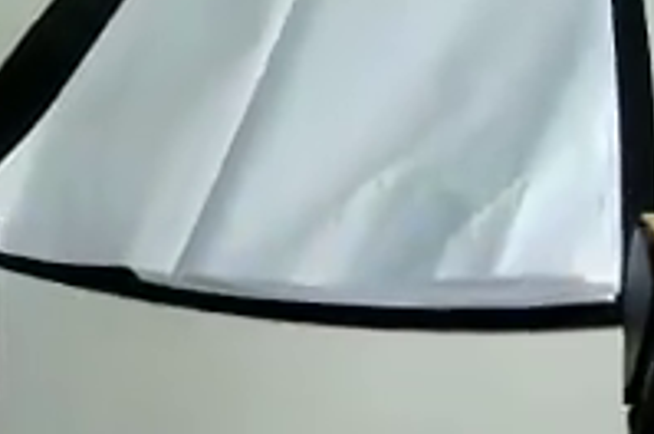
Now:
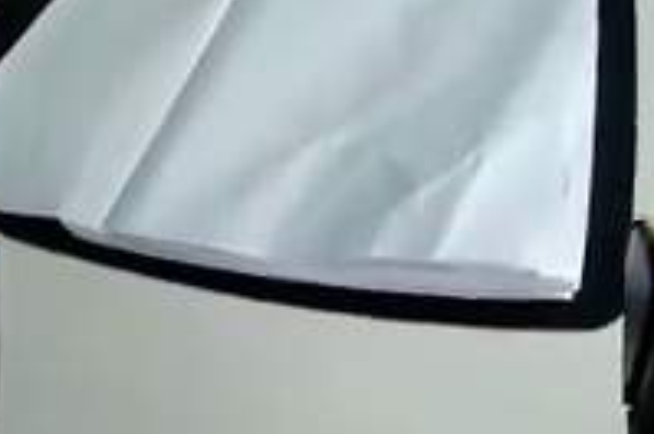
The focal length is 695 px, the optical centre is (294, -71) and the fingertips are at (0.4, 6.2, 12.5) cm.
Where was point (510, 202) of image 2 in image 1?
[556, 221]
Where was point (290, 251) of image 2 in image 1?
[361, 280]
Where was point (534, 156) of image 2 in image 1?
[573, 178]
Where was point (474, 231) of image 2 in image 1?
[528, 249]
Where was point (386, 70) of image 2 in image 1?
[429, 109]
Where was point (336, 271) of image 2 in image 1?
[405, 294]
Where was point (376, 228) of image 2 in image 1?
[438, 254]
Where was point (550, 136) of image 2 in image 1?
[585, 160]
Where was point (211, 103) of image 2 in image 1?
[266, 149]
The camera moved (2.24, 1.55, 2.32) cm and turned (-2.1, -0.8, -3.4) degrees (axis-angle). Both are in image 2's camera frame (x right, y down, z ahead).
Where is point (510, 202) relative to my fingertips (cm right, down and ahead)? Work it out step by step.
Match in image 1: (556, 221)
Lens distortion: too large to triangulate
Estimated depth ≈ 19.6 cm
Right of the camera ≈ 6.7 cm
Down from the camera ≈ 8.5 cm
Offset = (right, down, depth) - fingertips = (6.7, 8.5, 19.6) - (0.4, 6.2, 12.5) = (6.3, 2.3, 7.1) cm
Between the fingers? no
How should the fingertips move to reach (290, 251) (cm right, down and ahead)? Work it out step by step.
Match in image 1: (361, 280)
Lens distortion: too large to triangulate
Estimated depth ≈ 21.8 cm
Right of the camera ≈ -0.1 cm
Down from the camera ≈ 10.9 cm
Offset = (right, down, depth) - fingertips = (-0.1, 10.9, 21.8) - (0.4, 6.2, 12.5) = (-0.5, 4.7, 9.3) cm
Between the fingers? no
